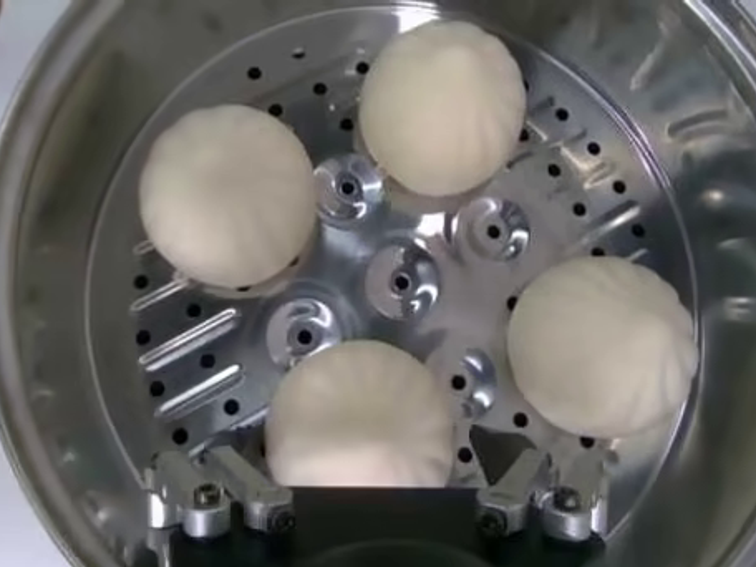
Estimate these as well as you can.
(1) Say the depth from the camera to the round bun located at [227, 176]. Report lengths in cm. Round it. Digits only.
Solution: 22
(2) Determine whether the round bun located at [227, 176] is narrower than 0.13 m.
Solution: Yes
